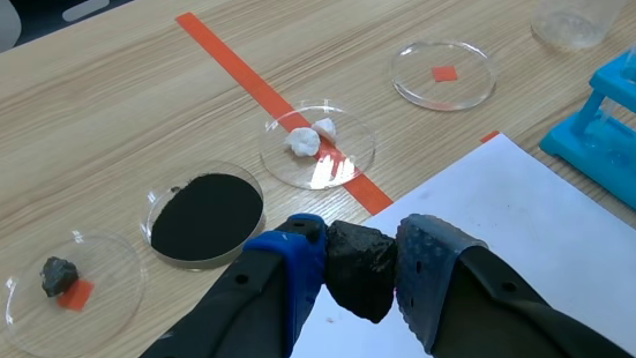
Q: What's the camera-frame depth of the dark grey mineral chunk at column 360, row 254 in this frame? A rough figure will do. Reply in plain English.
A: The dark grey mineral chunk at column 360, row 254 appears at a camera distance of 5 in.
